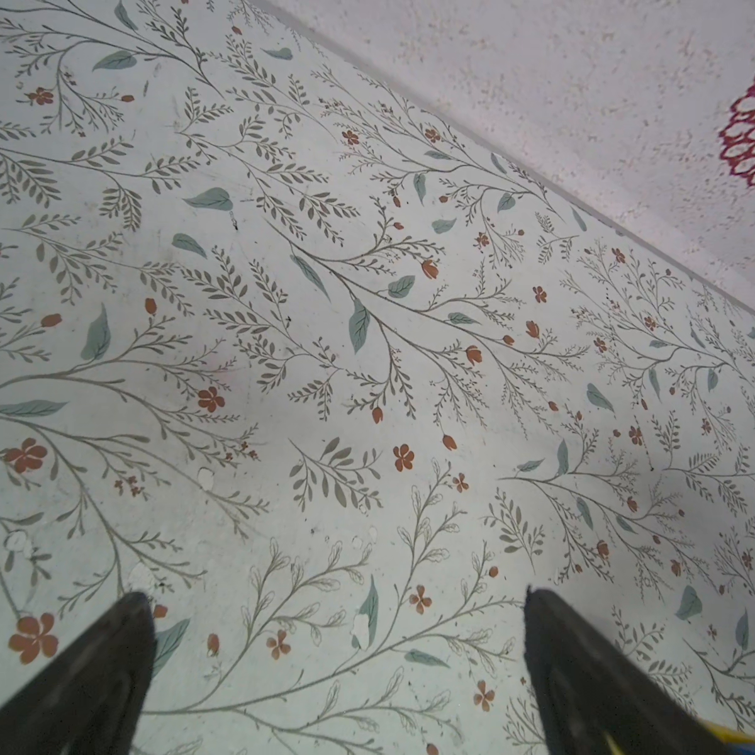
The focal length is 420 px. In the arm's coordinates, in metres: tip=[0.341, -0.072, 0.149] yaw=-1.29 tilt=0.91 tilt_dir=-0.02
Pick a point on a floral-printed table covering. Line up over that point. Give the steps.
Floral-printed table covering: pixel (205, 341)
Going straight down, the gripper lands at: (239, 586)
Gap right in the picture: about -0.031 m
Gap up in the picture: about 0.128 m
Picture right, in the arm's axes = (cos(yaw), sin(yaw)) = (cos(-1.29), sin(-1.29)) = (0.277, -0.961)
Picture up, in the arm's axes = (-sin(yaw), cos(yaw)) = (0.961, 0.277)
Move = gap right * picture right + gap up * picture up = -0.031 * (0.277, -0.961) + 0.128 * (0.961, 0.277) = (0.114, 0.065) m
New position = tip + move = (0.341, -0.072) + (0.114, 0.065) = (0.455, -0.007) m
Distance to move = sqrt(0.114^2 + 0.065^2) = 0.131 m
Lined up before moving (within 0.02 m)? 0.131 >= 0.02, so no
